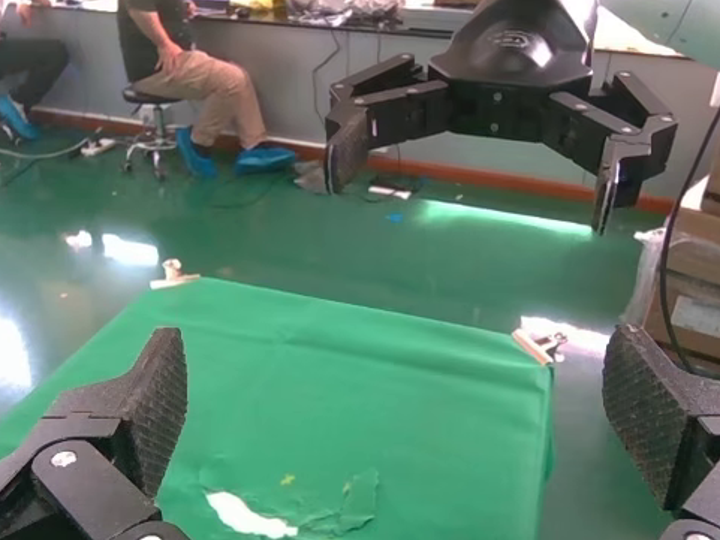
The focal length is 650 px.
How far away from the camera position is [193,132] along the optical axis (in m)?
3.425

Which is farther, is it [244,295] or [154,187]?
[154,187]

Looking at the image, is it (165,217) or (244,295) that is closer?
(244,295)

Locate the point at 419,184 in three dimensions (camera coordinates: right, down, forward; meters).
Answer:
(0.298, -0.424, 3.311)

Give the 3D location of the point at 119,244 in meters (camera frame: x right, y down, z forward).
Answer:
(-1.000, -0.103, 2.702)

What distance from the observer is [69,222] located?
112.73 inches

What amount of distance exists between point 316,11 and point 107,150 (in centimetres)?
143.4

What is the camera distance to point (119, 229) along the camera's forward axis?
2.807 m

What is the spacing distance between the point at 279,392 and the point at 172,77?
2.664 m

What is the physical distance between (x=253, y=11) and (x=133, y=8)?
53.8 centimetres

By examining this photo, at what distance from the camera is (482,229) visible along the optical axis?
2.884 m

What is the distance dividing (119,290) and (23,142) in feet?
6.052

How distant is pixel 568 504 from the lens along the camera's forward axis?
1552 millimetres

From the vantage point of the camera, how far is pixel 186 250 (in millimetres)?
2664

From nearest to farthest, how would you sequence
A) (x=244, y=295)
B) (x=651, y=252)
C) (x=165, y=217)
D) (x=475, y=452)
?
1. (x=475, y=452)
2. (x=244, y=295)
3. (x=651, y=252)
4. (x=165, y=217)

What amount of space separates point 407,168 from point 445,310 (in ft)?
4.482

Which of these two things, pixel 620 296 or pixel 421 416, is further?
pixel 620 296

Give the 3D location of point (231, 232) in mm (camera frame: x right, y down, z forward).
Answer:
(-554, -157, 2810)

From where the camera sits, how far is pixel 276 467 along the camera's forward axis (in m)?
0.664

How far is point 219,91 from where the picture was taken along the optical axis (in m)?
3.219

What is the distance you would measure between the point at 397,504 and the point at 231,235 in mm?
2272

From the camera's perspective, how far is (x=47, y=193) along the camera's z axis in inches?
121.93

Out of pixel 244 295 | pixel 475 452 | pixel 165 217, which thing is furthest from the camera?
pixel 165 217
